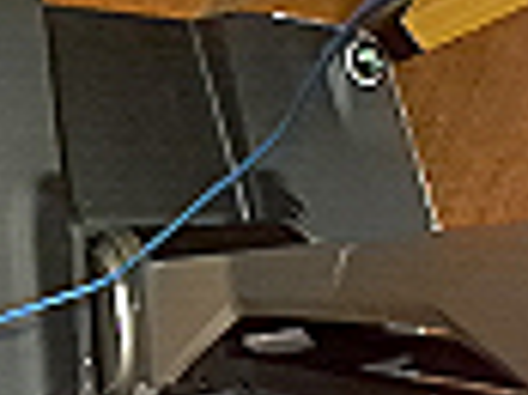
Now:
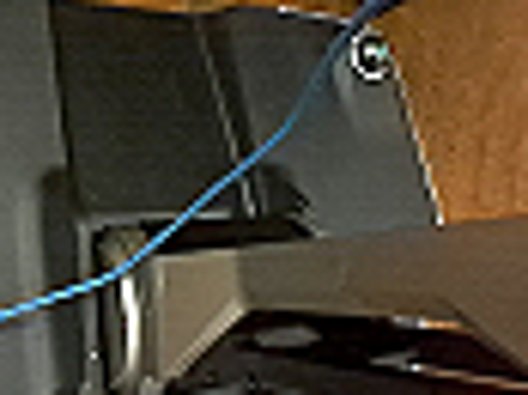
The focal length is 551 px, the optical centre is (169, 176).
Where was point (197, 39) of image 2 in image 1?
[191, 44]
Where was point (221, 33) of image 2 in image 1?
[216, 38]
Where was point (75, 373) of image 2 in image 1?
[69, 379]
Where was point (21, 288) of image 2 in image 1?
[14, 294]
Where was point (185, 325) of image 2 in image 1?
[178, 330]
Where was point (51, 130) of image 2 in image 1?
[45, 135]
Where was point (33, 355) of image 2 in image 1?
[26, 360]
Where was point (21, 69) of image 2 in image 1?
[15, 75]
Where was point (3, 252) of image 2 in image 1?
out of view
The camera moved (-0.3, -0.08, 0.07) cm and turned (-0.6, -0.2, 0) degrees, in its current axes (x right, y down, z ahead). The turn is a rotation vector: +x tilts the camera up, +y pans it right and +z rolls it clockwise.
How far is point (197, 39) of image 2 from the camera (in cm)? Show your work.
Same point in image 1: (191, 44)
Lens distortion: small
With the camera's turn undone = (191, 44) rotated by (0.6, 0.2, 0) degrees = (193, 38)
Shift in x = 193 - 197 = -4 px, too small to triangulate
Estimated depth ≈ 60.7 cm
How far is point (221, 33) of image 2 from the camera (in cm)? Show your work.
Same point in image 1: (216, 38)
Lens distortion: small
With the camera's turn undone = (216, 38) rotated by (0.6, 0.2, 0) degrees = (218, 32)
Shift in x = 218 - 221 = -3 px, too small to triangulate
Estimated depth ≈ 58.6 cm
